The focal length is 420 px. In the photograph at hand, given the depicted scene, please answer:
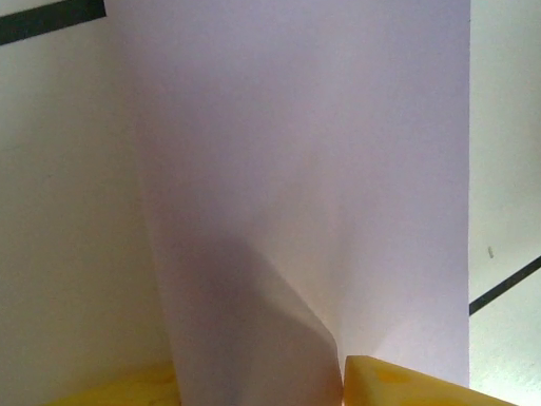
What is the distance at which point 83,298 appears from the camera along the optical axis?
77mm

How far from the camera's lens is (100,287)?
3.06 inches

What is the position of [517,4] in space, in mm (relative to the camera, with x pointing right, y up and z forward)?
(64, 51, 110)

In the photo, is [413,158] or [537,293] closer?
[413,158]

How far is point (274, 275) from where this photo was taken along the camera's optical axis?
0.273 ft

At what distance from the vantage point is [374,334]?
101 mm

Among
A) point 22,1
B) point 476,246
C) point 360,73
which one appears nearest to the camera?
point 22,1

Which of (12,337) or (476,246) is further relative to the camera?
(476,246)

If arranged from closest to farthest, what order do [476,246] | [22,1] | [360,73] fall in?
[22,1] → [360,73] → [476,246]

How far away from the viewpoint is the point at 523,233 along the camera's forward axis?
0.12 meters

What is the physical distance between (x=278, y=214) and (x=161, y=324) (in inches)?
1.28

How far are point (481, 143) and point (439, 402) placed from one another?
2.80 inches

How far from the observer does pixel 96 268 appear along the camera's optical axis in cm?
7.7

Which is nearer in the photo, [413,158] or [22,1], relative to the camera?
[22,1]

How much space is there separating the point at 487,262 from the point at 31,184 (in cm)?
11.7

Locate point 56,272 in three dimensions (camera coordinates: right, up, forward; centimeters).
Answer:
(-3.9, -1.3, 7.4)

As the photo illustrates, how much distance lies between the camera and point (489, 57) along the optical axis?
10.9cm

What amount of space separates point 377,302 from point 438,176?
0.04 meters

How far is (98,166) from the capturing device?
2.94 inches

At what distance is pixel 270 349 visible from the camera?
0.08 metres

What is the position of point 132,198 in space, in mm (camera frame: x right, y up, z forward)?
(-26, 1, 78)

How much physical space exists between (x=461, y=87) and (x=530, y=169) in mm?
38

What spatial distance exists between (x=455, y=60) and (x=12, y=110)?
0.10 metres
